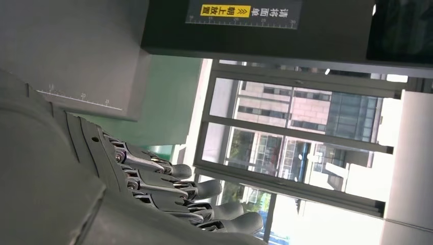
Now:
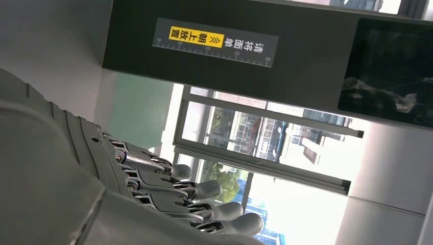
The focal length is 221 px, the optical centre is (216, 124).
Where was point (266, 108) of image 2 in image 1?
[286, 127]
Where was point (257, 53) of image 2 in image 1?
[282, 18]
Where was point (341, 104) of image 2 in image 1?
[370, 54]
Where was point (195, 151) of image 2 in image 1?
[215, 172]
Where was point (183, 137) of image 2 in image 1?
[203, 158]
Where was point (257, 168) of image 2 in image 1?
[280, 188]
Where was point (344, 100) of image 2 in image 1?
[372, 50]
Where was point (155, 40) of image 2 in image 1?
[188, 18]
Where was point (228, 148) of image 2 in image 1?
[249, 169]
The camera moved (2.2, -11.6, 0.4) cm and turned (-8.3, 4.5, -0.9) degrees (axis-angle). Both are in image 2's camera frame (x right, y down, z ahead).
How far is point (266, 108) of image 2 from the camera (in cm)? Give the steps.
Same point in image 1: (286, 127)
Lens distortion: small
With the camera's turn undone = (286, 127) rotated by (8.3, -4.5, 0.9) degrees = (268, 96)
Parallax in y = 96 - 108 = -12 px
Pixels from centre = 96 - 124 = -28 px
Depth = (focal length × move down - pixels from centre × move ahead) / parallax = (221 × (-11.6) - (-28) × 0.4) / (-12) = (-2563.6 - (-11.2)) / (-12) = -2552.4 / (-12) = 212.7 cm
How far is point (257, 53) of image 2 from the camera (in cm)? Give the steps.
Same point in image 1: (282, 18)
Lens distortion: small
With the camera's turn undone = (282, 18) rotated by (8.3, -4.5, 0.9) degrees = (270, -21)
Parallax in y = -21 - 53 = -74 px
Pixels from centre = -21 - 124 = -145 px
Depth = (focal length × move down - pixels from centre × move ahead) / parallax = (221 × (-11.6) - (-145) × 0.4) / (-74) = (-2563.6 - (-58)) / (-74) = -2505.6 / (-74) = 33.9 cm
